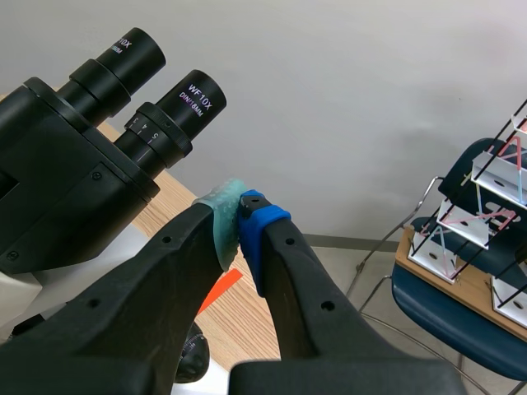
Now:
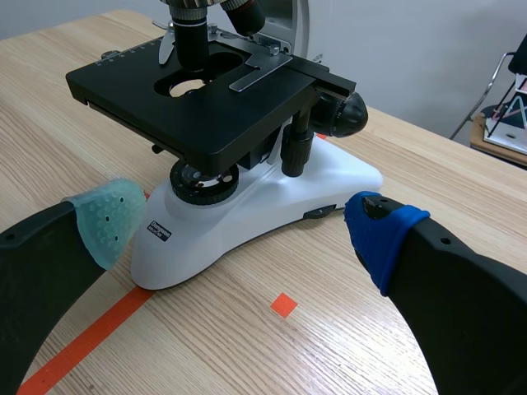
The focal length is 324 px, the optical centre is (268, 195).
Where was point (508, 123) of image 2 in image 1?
[434, 240]
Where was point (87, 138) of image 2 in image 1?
out of view
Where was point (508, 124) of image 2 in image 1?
[434, 242]
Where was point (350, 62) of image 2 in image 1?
[297, 152]
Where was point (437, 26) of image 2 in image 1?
[381, 136]
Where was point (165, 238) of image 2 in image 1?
out of view
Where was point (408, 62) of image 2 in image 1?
[353, 161]
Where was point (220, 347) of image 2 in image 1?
out of view
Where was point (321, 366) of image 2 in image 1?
out of view
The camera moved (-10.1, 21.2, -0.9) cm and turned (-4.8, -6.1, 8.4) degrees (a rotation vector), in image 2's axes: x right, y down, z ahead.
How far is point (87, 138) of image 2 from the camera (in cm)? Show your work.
In image 1: out of view, so can't triangulate
Estimated depth ≈ 45.9 cm
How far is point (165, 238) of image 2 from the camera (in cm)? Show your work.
In image 1: out of view, so can't triangulate
Estimated depth ≈ 28.7 cm
